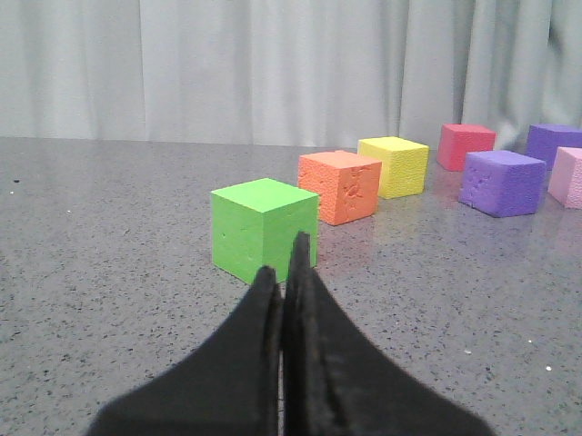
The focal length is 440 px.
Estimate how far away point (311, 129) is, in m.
0.790
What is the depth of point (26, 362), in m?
0.244
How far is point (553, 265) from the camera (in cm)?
37.9
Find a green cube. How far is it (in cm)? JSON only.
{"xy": [259, 215], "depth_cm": 30.6}
